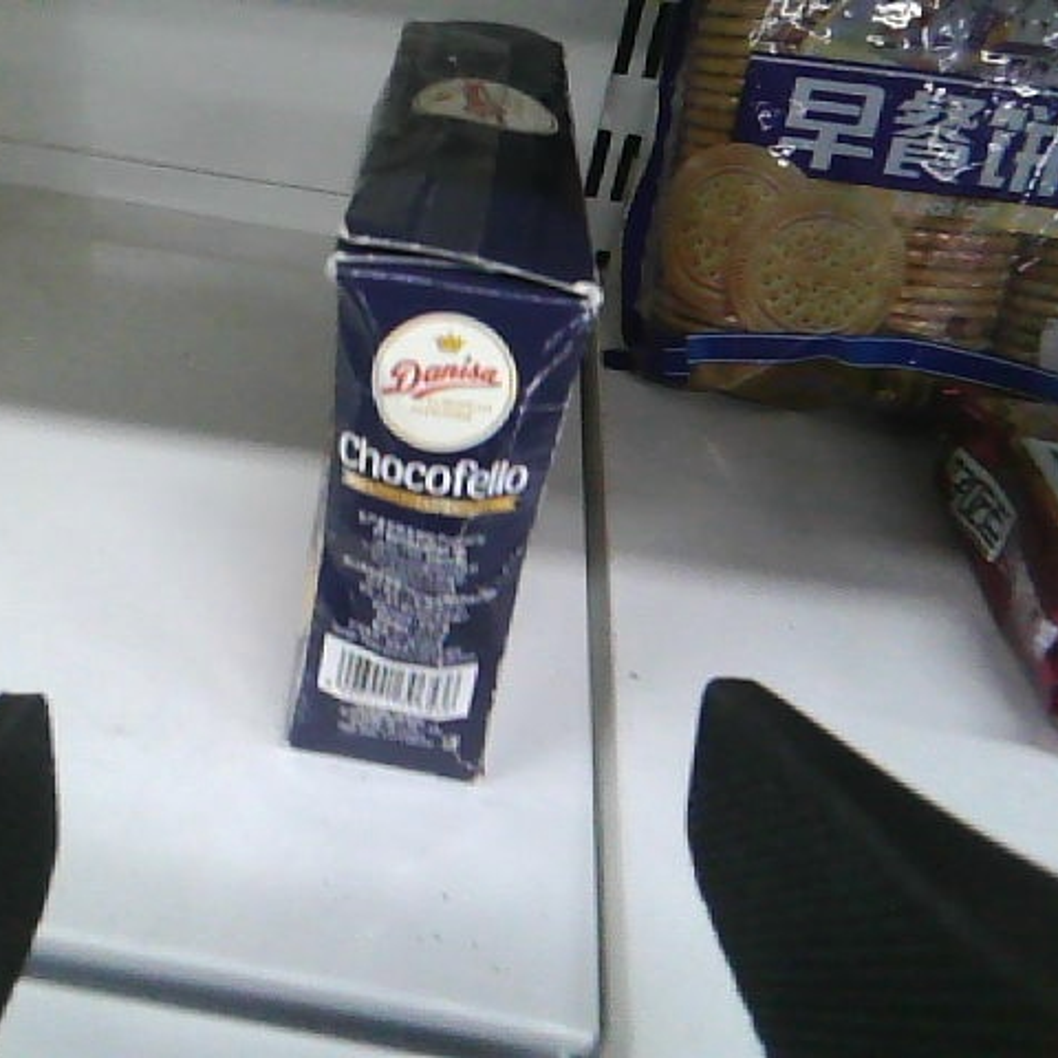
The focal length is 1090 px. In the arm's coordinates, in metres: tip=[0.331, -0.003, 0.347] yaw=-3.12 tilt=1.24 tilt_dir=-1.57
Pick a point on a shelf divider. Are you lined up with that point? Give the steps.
Shelf divider: pixel (598, 664)
Spot straight below the gripper: below the image
Gap right in the image ≈ 0.069 m
Gap up in the image ≈ 0.113 m
Image right, in the arm's axes = (cos(yaw), sin(yaw)) = (cos(-3.12), sin(-3.12)) = (-1.000, -0.022)
Image up, in the arm's axes = (-sin(yaw), cos(yaw)) = (0.022, -1.000)
Move = gap right · image right + gap up · image up = 0.069 · (-1.000, -0.022) + 0.113 · (0.022, -1.000) = (-0.067, -0.115) m
New position = tip + move = (0.331, -0.003) + (-0.067, -0.115) = (0.264, -0.118) m
Length of the move = √((-0.067)² + (-0.115)²) = 0.133 m
Lined up (within 0.02 m)? 0.133 ≥ 0.02, so no
